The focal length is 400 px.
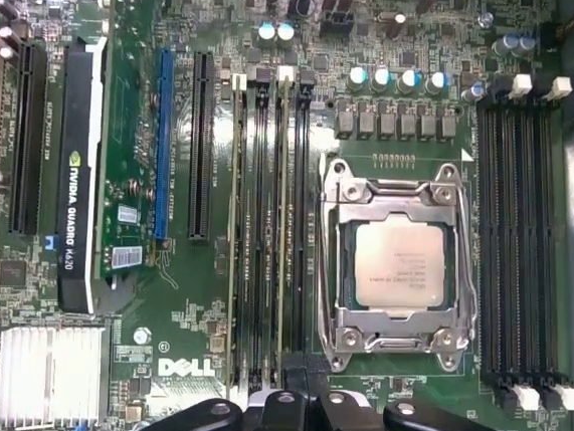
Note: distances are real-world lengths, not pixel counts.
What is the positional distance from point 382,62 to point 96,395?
210 mm

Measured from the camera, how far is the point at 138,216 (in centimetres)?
15.4

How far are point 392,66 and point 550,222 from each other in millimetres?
112

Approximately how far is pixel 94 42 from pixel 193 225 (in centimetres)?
10.4

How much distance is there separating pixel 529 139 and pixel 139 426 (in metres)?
0.24

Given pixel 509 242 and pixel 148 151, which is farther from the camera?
pixel 509 242

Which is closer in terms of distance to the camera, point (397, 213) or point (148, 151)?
point (148, 151)

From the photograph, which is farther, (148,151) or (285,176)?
(285,176)

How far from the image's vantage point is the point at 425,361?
0.19 meters

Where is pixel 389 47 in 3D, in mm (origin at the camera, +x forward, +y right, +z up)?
(206, 53, 86)

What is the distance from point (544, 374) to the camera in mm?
192

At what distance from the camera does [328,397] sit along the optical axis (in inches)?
4.52

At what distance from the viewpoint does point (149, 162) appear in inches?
6.57

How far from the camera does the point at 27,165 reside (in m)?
0.18

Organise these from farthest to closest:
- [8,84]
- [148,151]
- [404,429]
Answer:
[8,84], [148,151], [404,429]

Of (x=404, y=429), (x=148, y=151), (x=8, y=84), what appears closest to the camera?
(x=404, y=429)

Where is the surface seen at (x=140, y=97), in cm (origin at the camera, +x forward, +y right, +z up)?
(15.2, -5.7, 4.5)

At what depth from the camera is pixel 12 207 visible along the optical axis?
17.8 cm

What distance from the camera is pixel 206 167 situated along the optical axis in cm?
18.8

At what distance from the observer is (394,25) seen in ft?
0.65

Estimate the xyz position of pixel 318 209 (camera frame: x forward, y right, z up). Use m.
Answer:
(0.195, 0.015, 0.003)

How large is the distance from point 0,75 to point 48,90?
2.2 cm

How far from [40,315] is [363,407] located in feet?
0.51
